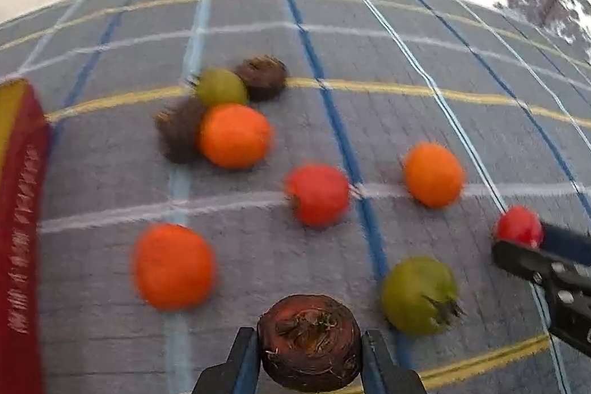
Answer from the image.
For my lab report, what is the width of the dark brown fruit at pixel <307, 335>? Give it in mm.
approximately 33 mm
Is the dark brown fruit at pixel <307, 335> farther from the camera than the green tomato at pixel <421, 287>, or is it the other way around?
the green tomato
